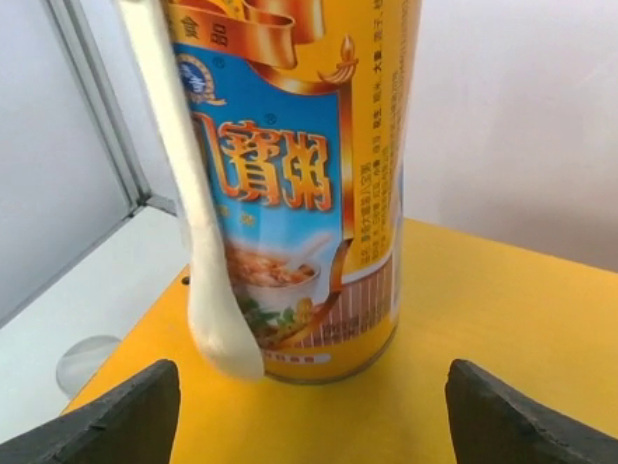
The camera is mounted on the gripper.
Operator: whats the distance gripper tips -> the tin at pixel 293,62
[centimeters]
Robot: Around 8.0 centimeters, I'd say.
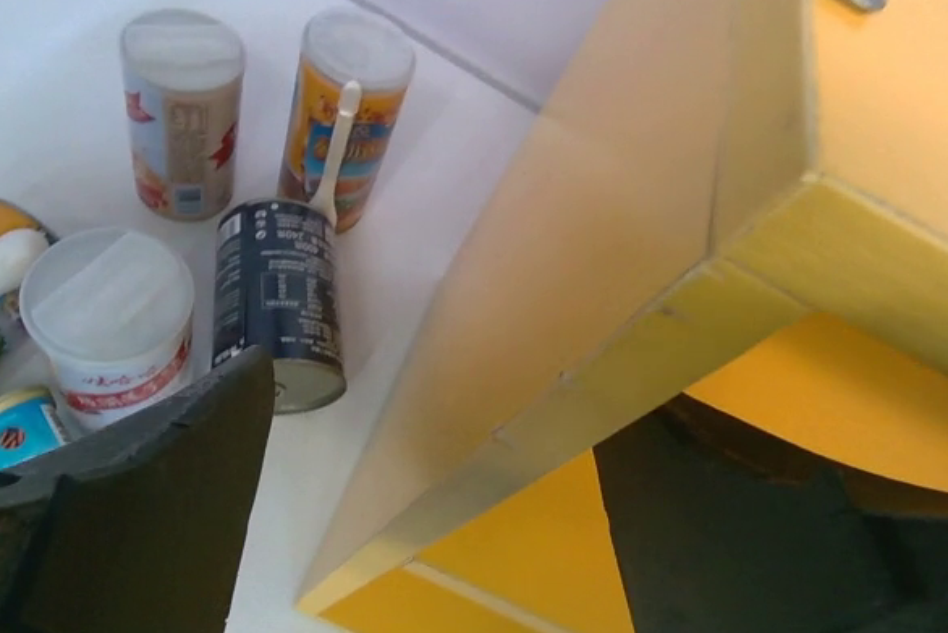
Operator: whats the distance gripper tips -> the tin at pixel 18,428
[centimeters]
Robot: Around 23.8 centimeters, I'd say.
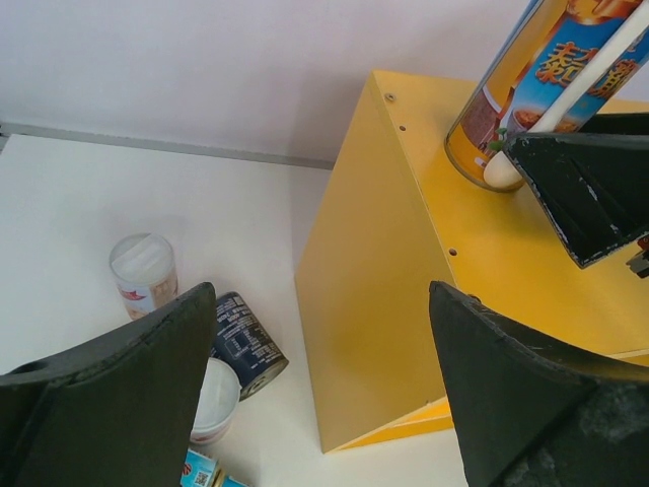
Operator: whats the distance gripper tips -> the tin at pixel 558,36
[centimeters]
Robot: Around 16.9 centimeters, I'd say.
